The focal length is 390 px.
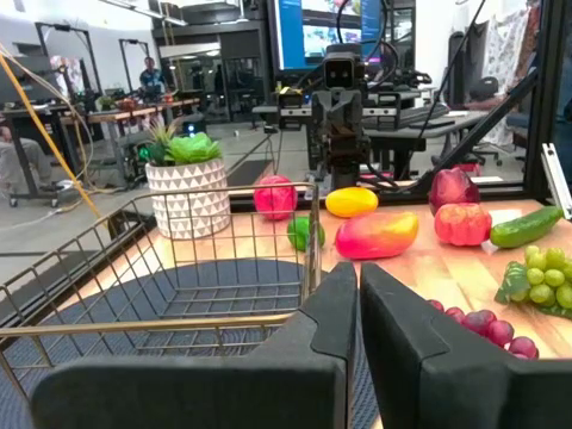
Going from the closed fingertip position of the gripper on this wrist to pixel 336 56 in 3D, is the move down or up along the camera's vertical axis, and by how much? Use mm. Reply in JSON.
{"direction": "up", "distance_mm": 258}

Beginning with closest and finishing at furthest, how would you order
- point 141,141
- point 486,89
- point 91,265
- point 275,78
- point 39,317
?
1. point 39,317
2. point 91,265
3. point 275,78
4. point 486,89
5. point 141,141

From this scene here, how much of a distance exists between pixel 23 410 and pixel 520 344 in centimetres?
39.6

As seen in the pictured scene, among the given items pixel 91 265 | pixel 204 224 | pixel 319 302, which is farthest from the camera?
pixel 204 224

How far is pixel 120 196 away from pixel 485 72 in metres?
5.00

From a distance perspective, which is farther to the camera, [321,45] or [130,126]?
[130,126]

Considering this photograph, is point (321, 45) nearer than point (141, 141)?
Yes

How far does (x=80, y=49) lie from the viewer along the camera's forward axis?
4.86m

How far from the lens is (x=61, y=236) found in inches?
129.21

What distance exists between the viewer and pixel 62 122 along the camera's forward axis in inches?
159.65

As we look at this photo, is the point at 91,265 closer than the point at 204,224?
Yes

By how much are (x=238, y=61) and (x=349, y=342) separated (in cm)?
589.1

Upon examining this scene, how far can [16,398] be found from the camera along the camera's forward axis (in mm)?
346

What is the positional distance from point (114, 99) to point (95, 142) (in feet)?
2.16

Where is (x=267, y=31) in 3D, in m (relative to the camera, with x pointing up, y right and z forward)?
(0.643, -0.062, 1.368)

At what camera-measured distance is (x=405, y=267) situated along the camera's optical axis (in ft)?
1.63

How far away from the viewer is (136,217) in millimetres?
723

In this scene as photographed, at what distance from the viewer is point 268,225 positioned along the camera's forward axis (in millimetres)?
698

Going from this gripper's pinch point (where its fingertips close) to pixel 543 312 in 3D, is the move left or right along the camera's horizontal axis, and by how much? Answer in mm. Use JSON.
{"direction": "right", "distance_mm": 244}

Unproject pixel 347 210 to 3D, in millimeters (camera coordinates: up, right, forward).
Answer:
(7, 108, 669)

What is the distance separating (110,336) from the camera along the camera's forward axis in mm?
414

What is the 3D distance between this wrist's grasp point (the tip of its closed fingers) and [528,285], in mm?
345

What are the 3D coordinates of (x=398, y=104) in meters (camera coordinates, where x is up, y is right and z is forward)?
(0.170, 0.174, 0.582)

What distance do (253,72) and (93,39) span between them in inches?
79.01

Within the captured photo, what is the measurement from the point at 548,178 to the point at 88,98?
15.836ft

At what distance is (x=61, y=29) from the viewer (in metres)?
4.64

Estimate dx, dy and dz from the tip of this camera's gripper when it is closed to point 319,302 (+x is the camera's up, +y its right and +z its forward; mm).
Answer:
(2, -13, -28)
